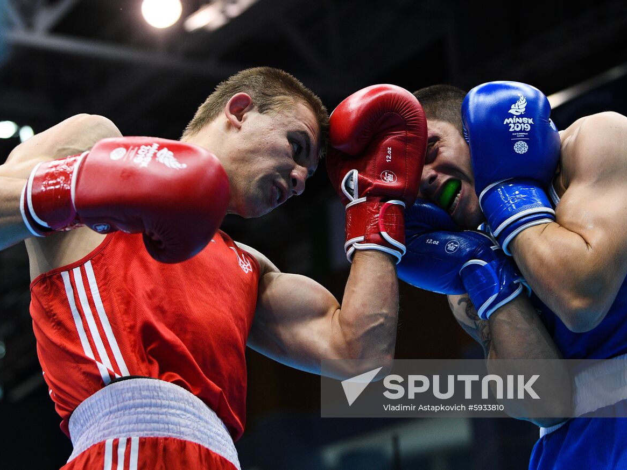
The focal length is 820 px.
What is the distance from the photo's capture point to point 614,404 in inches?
88.5

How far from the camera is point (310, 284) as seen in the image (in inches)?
109

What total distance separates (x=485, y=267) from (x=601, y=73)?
5421 mm

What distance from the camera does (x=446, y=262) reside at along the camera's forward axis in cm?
261

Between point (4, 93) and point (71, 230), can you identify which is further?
point (4, 93)

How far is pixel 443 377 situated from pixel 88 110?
5336 mm

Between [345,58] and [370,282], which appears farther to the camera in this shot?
[345,58]

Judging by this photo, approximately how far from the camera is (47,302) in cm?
212

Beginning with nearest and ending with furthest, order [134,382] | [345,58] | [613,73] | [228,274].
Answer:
[134,382] < [228,274] < [613,73] < [345,58]

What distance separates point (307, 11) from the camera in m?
8.68

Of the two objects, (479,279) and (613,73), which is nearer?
(479,279)

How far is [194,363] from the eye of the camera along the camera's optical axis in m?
2.13

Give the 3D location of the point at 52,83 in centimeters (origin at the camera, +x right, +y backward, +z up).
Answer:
(-286, -889, 166)

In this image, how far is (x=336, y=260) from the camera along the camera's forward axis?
7.60 m

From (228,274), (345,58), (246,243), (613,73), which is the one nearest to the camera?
(228,274)

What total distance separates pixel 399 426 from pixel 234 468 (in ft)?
13.8

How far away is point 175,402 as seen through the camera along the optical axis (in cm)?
204

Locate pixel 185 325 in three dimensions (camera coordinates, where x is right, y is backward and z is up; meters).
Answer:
(-0.34, -2.17, -0.24)

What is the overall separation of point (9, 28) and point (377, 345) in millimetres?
5548

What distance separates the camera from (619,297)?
2285 mm

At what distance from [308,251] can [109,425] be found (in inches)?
331

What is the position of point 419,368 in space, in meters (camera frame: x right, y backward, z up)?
(0.65, -5.00, -0.81)

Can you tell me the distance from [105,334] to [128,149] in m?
0.51
